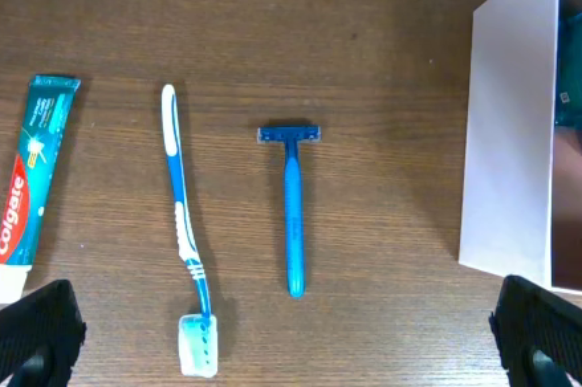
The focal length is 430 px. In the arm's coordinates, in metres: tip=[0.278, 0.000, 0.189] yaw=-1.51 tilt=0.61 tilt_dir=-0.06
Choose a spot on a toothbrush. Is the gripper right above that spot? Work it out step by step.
Toothbrush: pixel (198, 325)
Where the gripper would land: (265, 242)
Error right in the image ≈ -0.042 m
Error up in the image ≈ -0.052 m
Image right, in the arm's axes = (cos(yaw), sin(yaw)) = (cos(-1.51), sin(-1.51)) = (0.061, -0.998)
Image up, in the arm's axes = (-sin(yaw), cos(yaw)) = (0.998, 0.061)
Move = error right × image right + error up × image up = -0.042 × (0.061, -0.998) + (-0.052) × (0.998, 0.061) = (-0.054, 0.039) m
New position = tip + move = (0.278, 0.000) + (-0.054, 0.039) = (0.224, 0.039) m
Distance to move = √((-0.054)² + 0.039²) = 0.067 m
Lined up (within 0.02 m)? 0.067 ≥ 0.02, so no
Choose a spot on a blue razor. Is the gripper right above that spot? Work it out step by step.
Blue razor: pixel (297, 134)
Where the gripper would land: (265, 242)
Error right in the image ≈ 0.020 m
Error up in the image ≈ 0.073 m
Image right, in the arm's axes = (cos(yaw), sin(yaw)) = (cos(-1.51), sin(-1.51)) = (0.061, -0.998)
Image up, in the arm's axes = (-sin(yaw), cos(yaw)) = (0.998, 0.061)
Move = error right × image right + error up × image up = 0.020 × (0.061, -0.998) + 0.073 × (0.998, 0.061) = (0.074, -0.016) m
New position = tip + move = (0.278, 0.000) + (0.074, -0.016) = (0.352, -0.016) m
Distance to move = √(0.074² + (-0.016)²) = 0.076 m
Lined up (within 0.02 m)? 0.076 ≥ 0.02, so no
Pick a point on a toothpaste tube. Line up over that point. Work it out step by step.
Toothpaste tube: pixel (53, 89)
Where the gripper would land: (265, 242)
Error right in the image ≈ -0.142 m
Error up in the image ≈ 0.100 m
Image right, in the arm's axes = (cos(yaw), sin(yaw)) = (cos(-1.51), sin(-1.51)) = (0.061, -0.998)
Image up, in the arm's axes = (-sin(yaw), cos(yaw)) = (0.998, 0.061)
Move = error right × image right + error up × image up = -0.142 × (0.061, -0.998) + 0.100 × (0.998, 0.061) = (0.091, 0.148) m
New position = tip + move = (0.278, 0.000) + (0.091, 0.148) = (0.369, 0.148) m
Distance to move = √(0.091² + 0.148²) = 0.174 m
Already lined up (within 0.02 m)? 0.174 ≥ 0.02, so no
